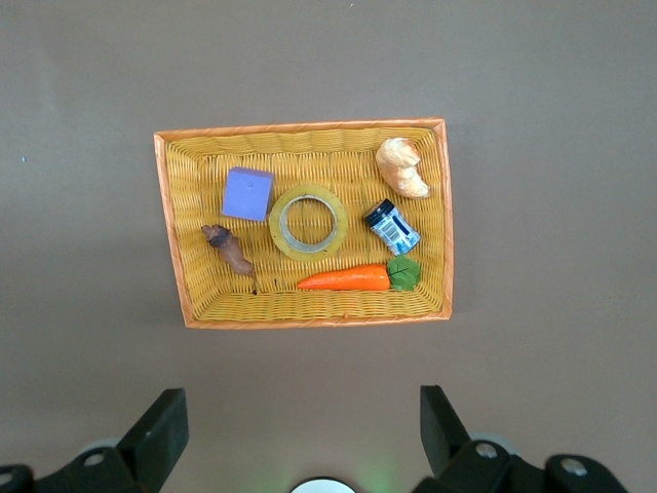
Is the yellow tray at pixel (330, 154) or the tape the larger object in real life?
The yellow tray.
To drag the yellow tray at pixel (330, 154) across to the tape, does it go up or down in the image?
Down.
